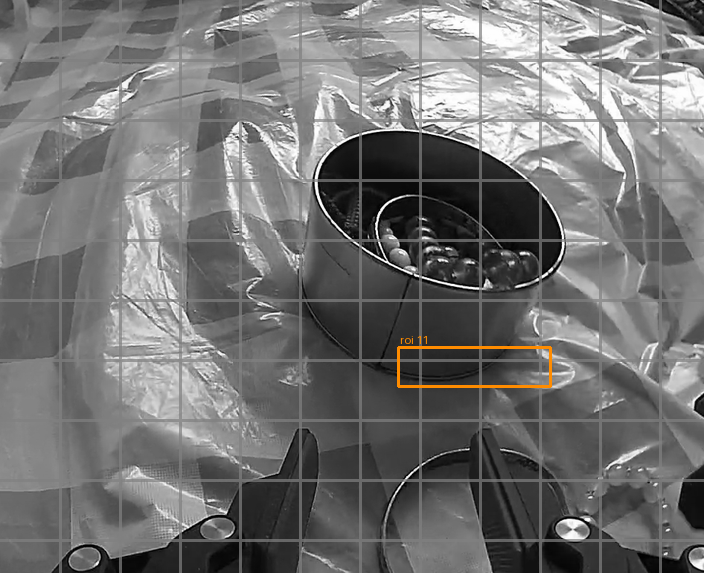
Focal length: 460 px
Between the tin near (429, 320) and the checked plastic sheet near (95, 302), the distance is 5 inches.
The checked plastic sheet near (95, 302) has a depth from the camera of 6 inches.
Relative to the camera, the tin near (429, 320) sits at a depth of 6 inches.
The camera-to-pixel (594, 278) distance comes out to 8 inches.
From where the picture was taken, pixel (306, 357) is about 6 inches away.
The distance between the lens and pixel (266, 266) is 7 inches.
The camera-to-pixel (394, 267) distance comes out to 5 inches.
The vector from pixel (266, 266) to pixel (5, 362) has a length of 5 inches.
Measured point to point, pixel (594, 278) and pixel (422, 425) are 5 inches apart.
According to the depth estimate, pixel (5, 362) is 6 inches from the camera.
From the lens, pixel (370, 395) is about 6 inches away.
